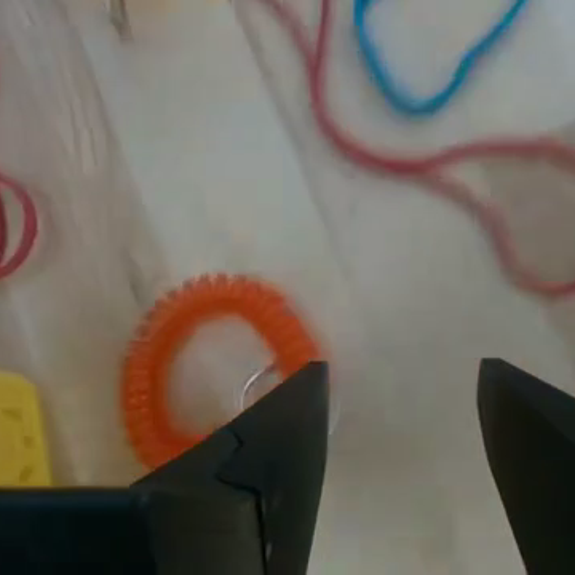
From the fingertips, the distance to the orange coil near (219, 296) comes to 6 centimetres.
